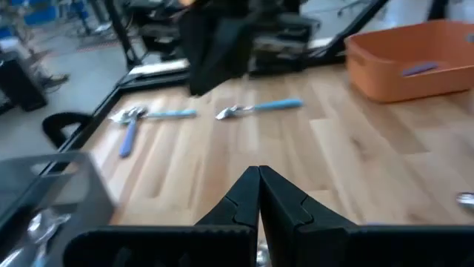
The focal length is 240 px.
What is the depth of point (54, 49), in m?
4.566
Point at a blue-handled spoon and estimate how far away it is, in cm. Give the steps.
Pixel: (238, 110)
Endpoints: (218, 114), (301, 100)
Apparent size = √((301 - 218)² + (114 - 100)²) = 84 px
Physical size ≈ 15.4 cm
Distance = focal length × physical size / apparent size = 240 × 15.4 / 84 = 44.0 cm
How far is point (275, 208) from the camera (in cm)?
7.6
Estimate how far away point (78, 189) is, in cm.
30.9
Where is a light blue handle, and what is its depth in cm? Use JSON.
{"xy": [289, 103], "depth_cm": 43.1}
